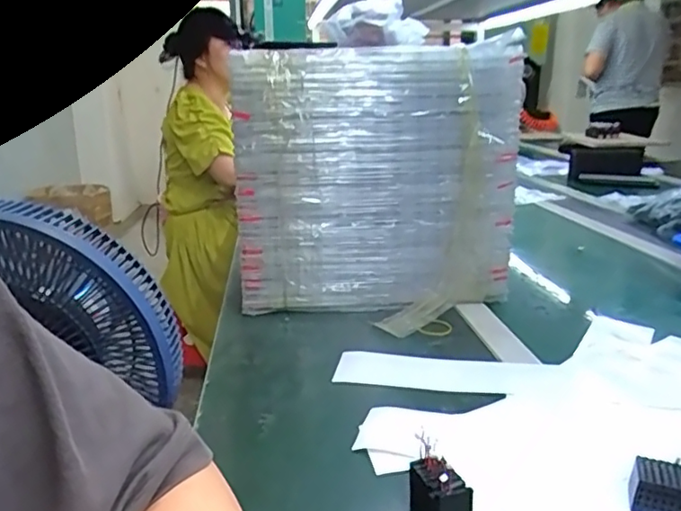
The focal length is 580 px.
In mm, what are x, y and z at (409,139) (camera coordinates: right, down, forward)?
(81, -136, 684)

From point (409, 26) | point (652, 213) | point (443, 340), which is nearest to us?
point (443, 340)

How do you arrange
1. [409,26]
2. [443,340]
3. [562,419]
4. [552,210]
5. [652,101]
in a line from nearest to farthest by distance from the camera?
[562,419] < [443,340] < [409,26] < [552,210] < [652,101]

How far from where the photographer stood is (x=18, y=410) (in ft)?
0.839

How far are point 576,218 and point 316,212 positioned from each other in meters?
0.731

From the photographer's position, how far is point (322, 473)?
0.440 m

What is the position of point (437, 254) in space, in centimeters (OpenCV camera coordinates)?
(12.0, -0.2, 71.8)

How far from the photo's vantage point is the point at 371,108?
68.0cm

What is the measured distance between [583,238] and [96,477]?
3.740 ft

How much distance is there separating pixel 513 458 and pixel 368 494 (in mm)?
258

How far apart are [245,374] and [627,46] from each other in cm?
240.4

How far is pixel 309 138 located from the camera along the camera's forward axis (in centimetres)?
65.4

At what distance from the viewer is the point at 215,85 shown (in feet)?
5.684

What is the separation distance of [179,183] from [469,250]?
1.299 m

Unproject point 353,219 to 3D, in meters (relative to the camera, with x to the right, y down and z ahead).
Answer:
(0.016, -0.043, 0.702)

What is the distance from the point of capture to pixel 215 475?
330mm

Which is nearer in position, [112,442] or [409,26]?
[112,442]

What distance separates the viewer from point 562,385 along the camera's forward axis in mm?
558

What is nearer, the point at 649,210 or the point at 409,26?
the point at 409,26

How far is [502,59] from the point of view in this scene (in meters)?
0.669

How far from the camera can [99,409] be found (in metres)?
0.286

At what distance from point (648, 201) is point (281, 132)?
34.21 inches

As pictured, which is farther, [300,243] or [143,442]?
[300,243]
